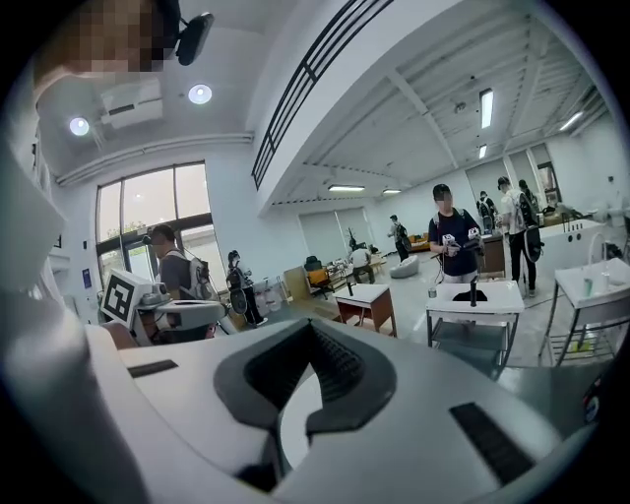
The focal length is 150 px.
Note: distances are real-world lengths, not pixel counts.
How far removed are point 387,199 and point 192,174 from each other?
701.9 cm

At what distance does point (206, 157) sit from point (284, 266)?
4.010 meters

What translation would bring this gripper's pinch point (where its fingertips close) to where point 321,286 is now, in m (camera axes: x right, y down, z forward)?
(0.259, 1.085, 4.062)

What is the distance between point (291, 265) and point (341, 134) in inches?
136.30

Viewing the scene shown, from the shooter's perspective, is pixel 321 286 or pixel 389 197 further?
pixel 389 197

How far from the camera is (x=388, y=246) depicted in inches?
232.15

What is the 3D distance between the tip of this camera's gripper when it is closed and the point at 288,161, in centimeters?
235.0

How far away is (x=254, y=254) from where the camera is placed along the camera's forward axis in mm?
3850

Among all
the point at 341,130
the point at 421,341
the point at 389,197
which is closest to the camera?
the point at 421,341

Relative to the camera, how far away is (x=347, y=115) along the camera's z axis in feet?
5.069

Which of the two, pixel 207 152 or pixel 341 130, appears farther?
pixel 207 152

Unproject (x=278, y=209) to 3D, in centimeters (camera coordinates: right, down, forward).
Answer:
(-105.9, -117.2, 441.4)

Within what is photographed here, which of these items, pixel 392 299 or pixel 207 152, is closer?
pixel 392 299

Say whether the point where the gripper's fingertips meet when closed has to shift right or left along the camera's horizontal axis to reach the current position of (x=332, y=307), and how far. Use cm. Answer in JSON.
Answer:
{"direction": "right", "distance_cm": 41.7}

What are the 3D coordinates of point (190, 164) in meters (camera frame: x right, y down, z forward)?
(-3.645, -2.465, 3.345)

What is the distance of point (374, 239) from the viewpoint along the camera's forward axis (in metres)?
6.250

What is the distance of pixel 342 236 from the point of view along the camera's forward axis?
5694mm

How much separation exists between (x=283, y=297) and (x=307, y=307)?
0.988 metres

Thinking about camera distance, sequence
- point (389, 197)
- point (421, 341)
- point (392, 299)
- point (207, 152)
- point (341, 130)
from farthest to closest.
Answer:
point (389, 197) > point (207, 152) > point (392, 299) > point (341, 130) > point (421, 341)

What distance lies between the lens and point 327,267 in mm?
4919

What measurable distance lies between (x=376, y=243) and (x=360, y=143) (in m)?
4.685

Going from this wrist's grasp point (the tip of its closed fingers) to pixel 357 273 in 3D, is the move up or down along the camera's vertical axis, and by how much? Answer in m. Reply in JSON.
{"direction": "down", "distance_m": 0.676}

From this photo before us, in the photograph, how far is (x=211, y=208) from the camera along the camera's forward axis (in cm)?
344.0

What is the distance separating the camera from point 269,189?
288.1 cm

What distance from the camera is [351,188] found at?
3564 millimetres

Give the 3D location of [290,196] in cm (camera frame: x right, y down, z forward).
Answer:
(-61.1, -143.6, 403.1)

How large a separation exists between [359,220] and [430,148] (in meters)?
3.908
